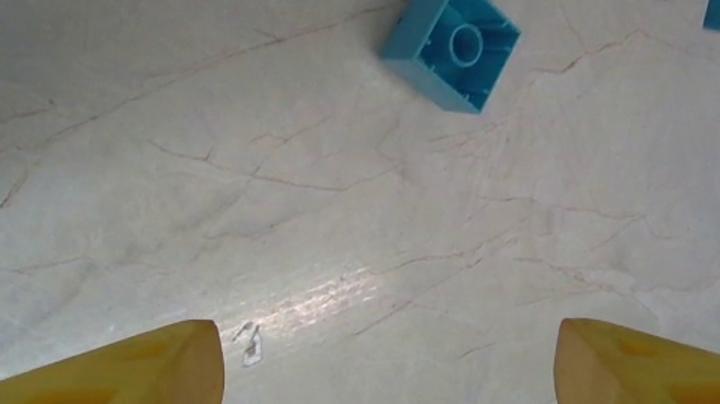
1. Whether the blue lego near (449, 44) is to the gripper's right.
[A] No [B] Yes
[B] Yes
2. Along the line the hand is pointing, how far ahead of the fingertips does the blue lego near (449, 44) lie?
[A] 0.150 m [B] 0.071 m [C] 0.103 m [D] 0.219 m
[C] 0.103 m
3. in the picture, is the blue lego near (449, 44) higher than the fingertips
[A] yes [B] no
[A] yes
